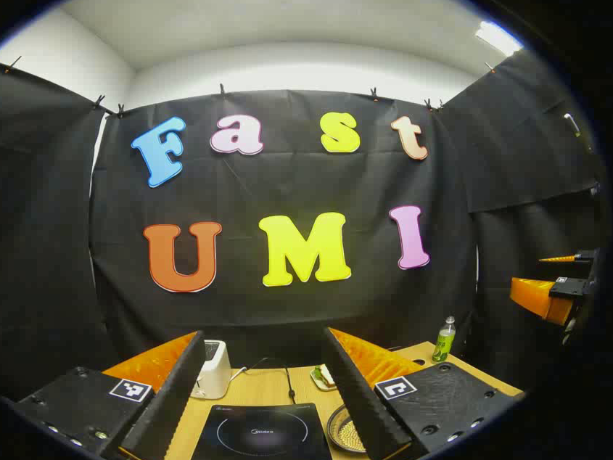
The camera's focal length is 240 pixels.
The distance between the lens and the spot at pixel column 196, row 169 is 78 cm.
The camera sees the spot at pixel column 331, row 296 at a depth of 84 cm.
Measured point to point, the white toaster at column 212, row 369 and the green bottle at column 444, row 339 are 71 cm apart.
